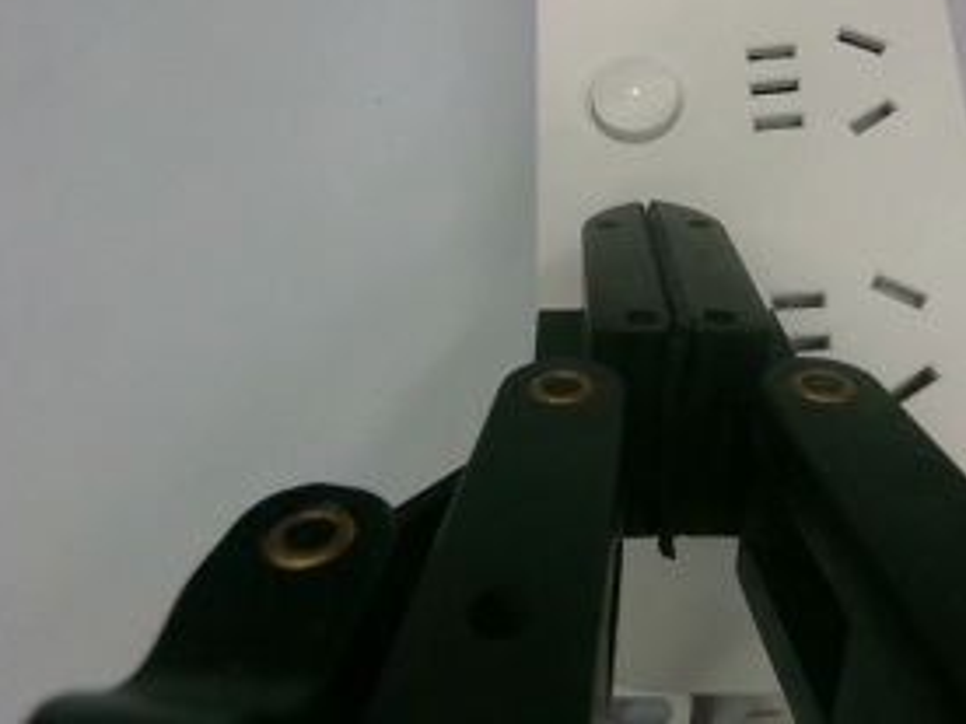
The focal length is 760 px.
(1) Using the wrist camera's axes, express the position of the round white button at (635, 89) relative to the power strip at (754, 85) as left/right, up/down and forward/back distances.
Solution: 0.020 m left, 0.000 m down, 0.002 m forward
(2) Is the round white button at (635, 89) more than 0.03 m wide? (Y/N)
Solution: N
